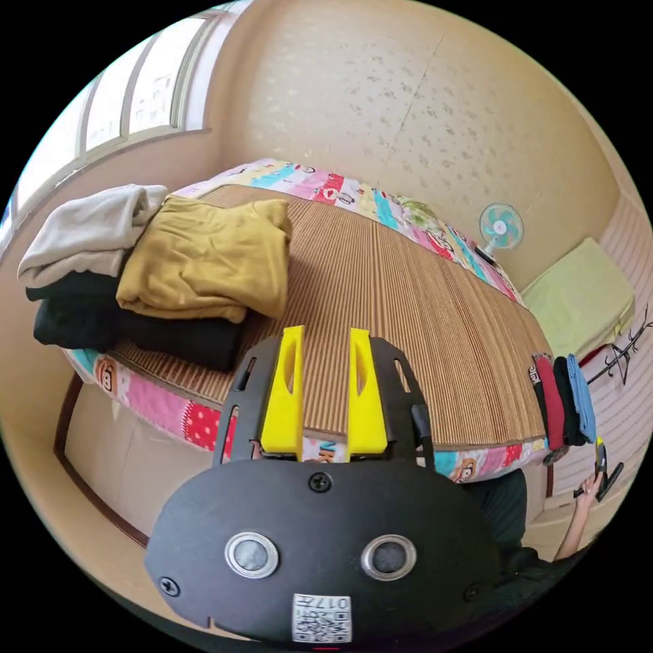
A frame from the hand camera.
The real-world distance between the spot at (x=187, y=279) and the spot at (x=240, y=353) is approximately 144 mm.
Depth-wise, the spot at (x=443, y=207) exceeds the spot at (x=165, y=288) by 1090 mm.
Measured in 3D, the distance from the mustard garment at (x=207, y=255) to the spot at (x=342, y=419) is 332 mm.
